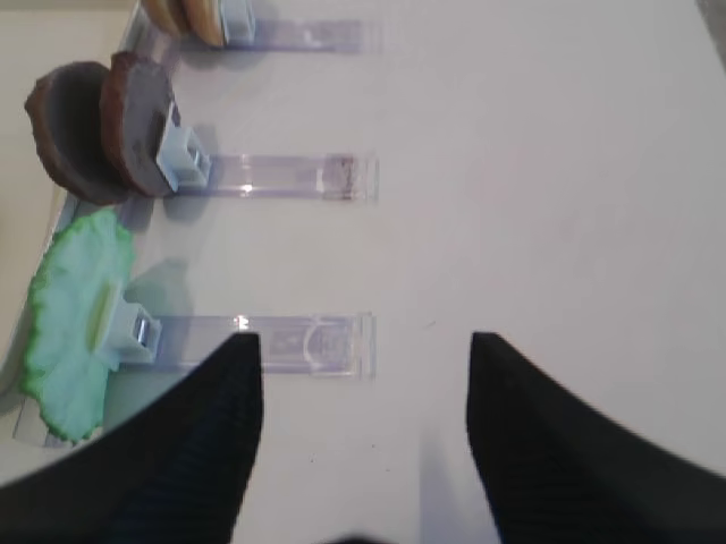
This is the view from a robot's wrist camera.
The approach-axis offset between the TCP and the tray near (x=212, y=255) is 23.2 centimetres.
The horizontal offset in the image from the tool tip to the tray near (x=212, y=255) is 9.8 centimetres left.
